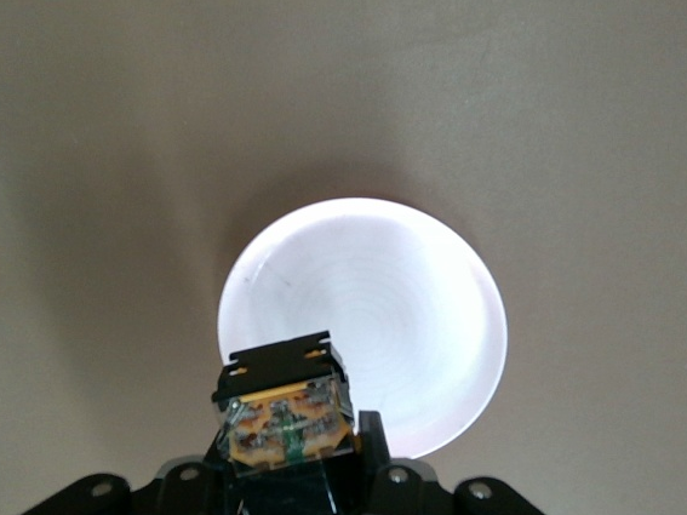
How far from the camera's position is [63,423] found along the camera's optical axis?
0.365m

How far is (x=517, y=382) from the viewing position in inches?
12.37

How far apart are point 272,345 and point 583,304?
0.221 metres

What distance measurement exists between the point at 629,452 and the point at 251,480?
0.989ft

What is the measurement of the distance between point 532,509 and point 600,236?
22.6cm

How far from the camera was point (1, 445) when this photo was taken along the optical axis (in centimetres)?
37.7

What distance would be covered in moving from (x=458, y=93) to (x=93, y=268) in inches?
10.62

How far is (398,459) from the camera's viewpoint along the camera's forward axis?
12.6cm

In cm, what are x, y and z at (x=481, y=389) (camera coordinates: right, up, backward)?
(8.9, -8.5, -30.1)

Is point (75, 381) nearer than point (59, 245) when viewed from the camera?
No

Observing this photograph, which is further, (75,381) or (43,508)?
(75,381)

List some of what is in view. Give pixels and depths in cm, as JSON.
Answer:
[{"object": "orange switch", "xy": [287, 422], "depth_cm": 13.2}]

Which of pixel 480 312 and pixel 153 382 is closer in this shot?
pixel 480 312

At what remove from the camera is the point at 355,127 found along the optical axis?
28.5cm

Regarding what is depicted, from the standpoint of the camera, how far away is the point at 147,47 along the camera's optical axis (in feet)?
0.941

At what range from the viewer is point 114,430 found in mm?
362

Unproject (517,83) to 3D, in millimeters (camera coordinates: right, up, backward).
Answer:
(99, 99, -269)

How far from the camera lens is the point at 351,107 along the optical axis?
0.927 ft
